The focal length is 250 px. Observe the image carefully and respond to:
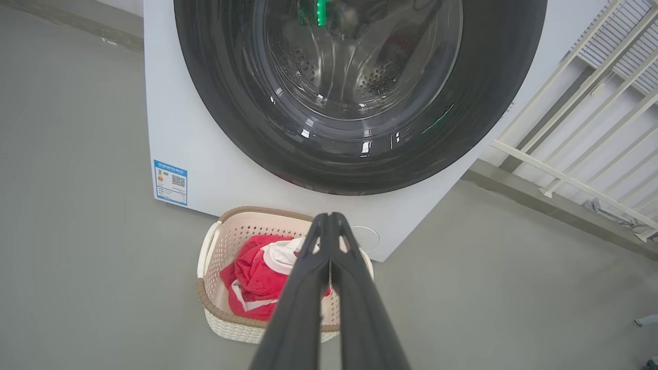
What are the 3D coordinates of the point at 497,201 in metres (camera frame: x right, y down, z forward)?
(0.890, 0.124, 1.313)

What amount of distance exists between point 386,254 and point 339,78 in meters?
0.450

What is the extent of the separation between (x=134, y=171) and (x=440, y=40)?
28.72 inches

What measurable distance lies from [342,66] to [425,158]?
0.689 feet

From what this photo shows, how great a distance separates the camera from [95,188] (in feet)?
1.796

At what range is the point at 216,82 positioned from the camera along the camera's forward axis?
14.44 inches

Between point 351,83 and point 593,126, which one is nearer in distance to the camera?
point 351,83

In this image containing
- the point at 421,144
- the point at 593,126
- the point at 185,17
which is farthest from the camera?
the point at 593,126

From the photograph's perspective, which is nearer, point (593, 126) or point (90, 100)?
point (90, 100)

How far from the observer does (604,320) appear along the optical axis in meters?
0.897

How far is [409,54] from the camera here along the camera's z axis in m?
0.384

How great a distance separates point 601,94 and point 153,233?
1935 mm

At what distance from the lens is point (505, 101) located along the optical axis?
0.359m

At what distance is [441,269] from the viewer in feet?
2.536

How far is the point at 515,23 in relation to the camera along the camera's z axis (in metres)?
0.306

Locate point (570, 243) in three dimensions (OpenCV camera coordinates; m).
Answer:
(1.236, 0.339, 1.235)

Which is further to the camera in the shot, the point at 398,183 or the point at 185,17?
the point at 398,183

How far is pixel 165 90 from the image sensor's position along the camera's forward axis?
1.338 ft

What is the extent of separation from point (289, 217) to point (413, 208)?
0.878 feet

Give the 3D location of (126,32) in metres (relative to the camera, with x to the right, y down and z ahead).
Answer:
(-0.780, -0.561, 0.921)

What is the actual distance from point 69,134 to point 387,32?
2.678ft

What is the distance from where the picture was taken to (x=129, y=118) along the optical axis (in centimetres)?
74.8

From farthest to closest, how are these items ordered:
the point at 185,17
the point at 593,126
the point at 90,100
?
the point at 593,126 → the point at 90,100 → the point at 185,17
